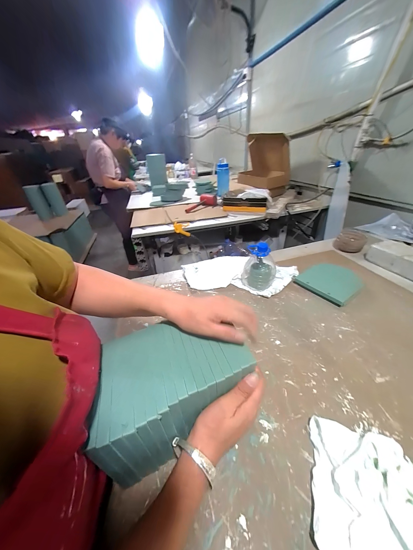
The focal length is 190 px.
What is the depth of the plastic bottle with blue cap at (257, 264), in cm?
59.7
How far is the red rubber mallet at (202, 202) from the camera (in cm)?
151.0
